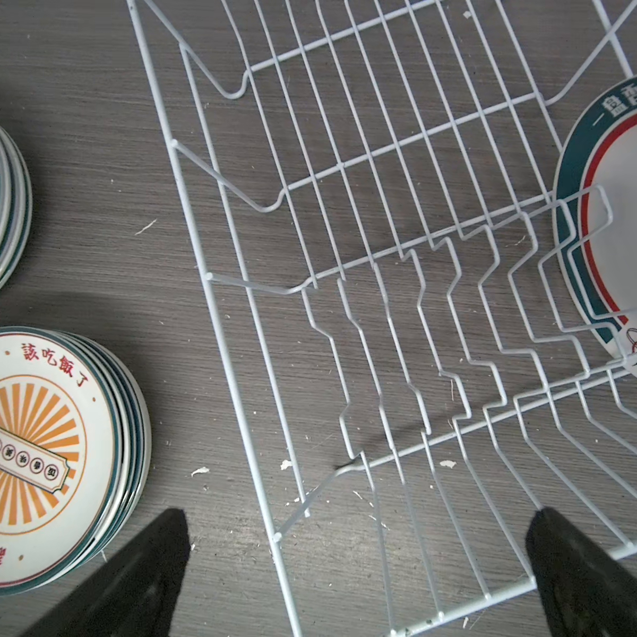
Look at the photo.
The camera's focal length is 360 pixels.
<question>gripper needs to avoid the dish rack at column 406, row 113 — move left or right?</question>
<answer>left</answer>
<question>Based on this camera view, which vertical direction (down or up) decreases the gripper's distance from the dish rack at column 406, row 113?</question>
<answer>up</answer>
